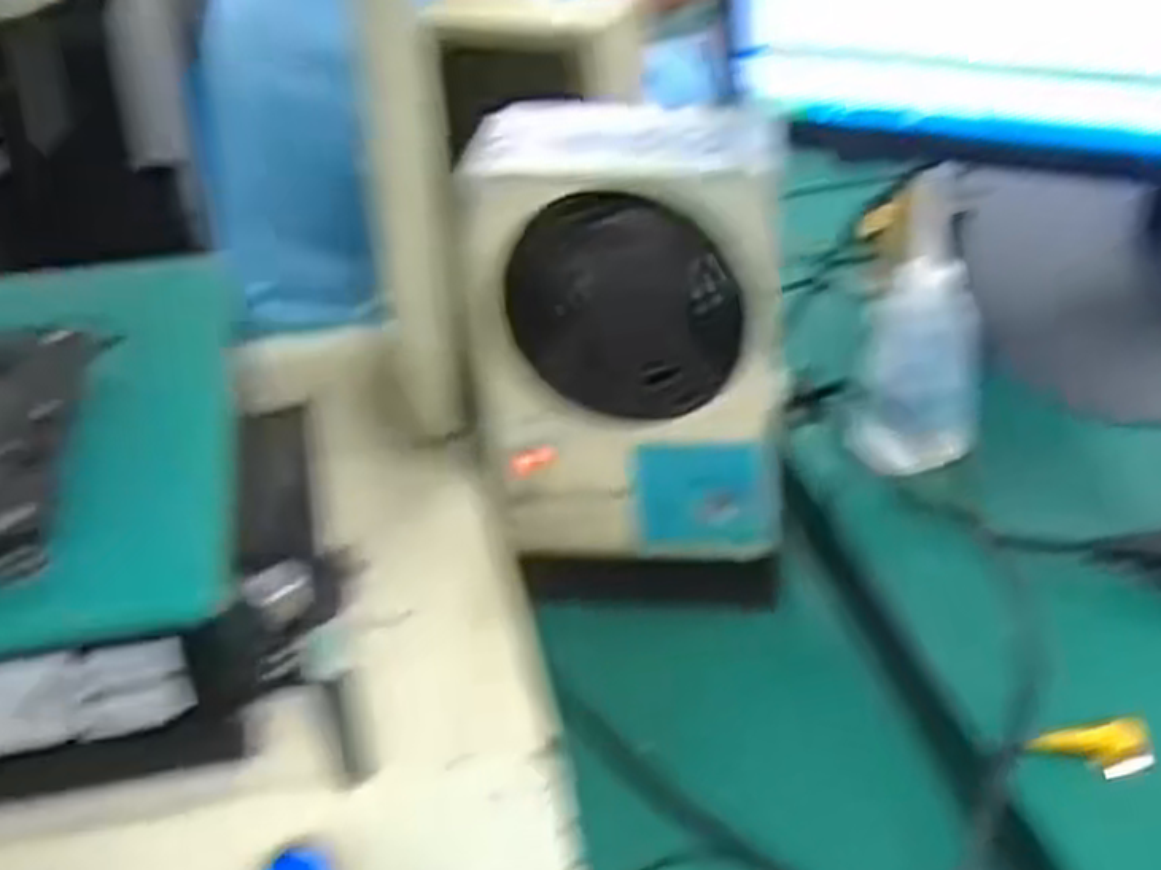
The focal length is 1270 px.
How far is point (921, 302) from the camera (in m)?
0.65
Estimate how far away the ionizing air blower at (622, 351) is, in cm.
64.9
